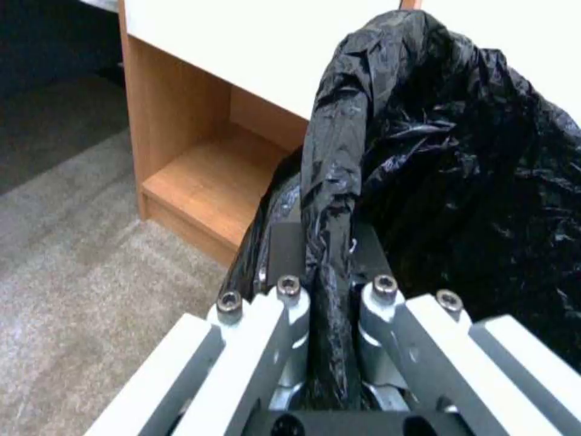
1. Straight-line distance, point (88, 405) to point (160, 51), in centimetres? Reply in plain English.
~41.0 cm
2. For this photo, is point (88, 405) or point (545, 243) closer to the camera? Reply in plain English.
Going with point (545, 243).
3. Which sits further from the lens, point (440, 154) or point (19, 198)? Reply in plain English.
Point (19, 198), it's more distant.
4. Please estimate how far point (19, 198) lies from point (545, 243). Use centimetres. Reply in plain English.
The distance is about 77.9 cm.
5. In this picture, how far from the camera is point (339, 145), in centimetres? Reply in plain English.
Approximately 11.0 cm.
